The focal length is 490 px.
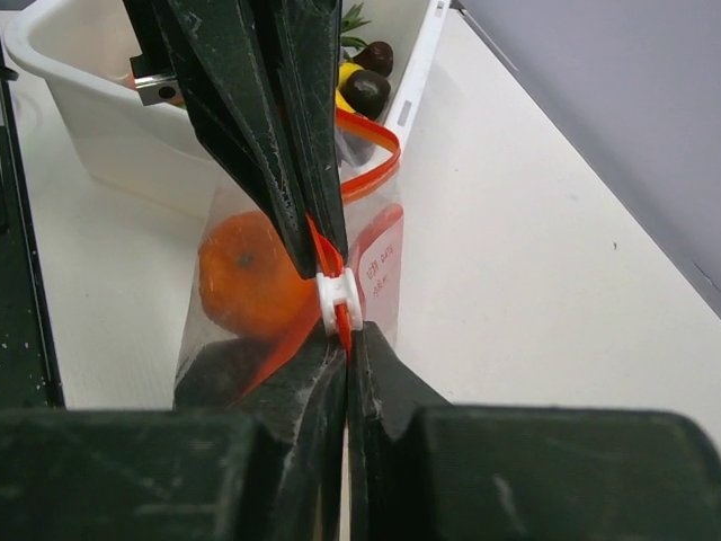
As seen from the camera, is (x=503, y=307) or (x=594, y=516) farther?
(x=503, y=307)

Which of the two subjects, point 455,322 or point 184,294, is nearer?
point 184,294

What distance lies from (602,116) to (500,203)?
0.253 meters

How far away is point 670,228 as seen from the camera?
0.668 m

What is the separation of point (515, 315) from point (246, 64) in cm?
45.3

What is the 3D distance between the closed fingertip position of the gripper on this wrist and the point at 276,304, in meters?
0.036

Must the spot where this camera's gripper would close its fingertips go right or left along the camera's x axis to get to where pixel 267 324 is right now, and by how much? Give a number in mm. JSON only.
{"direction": "left", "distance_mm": 29}

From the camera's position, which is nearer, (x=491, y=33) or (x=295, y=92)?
(x=295, y=92)

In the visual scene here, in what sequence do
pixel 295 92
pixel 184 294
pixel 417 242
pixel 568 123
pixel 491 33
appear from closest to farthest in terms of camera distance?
pixel 295 92 < pixel 184 294 < pixel 417 242 < pixel 568 123 < pixel 491 33

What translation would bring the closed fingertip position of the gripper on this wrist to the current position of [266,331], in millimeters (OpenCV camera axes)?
(-30, 5, 26)

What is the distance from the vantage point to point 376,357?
0.109 metres

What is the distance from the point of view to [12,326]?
0.380 m

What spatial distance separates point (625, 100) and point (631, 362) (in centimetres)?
38.1

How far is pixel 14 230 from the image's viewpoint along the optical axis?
1.391ft

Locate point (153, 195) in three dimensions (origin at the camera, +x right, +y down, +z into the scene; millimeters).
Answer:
(-199, -72, 465)

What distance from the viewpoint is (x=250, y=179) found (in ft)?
0.485

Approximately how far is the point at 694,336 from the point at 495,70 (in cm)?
48.9

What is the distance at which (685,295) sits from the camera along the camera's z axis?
611 millimetres

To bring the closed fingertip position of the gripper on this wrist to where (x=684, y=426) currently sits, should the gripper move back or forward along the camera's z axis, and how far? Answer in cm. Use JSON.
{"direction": "back", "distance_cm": 11.6}

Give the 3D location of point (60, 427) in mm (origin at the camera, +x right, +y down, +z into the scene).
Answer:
(-21, 11, 33)

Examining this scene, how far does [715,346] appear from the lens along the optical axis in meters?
0.576

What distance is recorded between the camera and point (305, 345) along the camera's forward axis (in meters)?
0.119

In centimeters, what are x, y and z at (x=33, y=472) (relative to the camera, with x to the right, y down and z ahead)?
(-2.1, 1.3, 3.1)

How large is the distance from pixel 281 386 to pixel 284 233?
6.0 cm

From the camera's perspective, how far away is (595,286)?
0.578m

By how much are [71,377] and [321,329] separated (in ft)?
1.083

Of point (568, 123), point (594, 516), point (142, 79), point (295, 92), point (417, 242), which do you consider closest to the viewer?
point (594, 516)
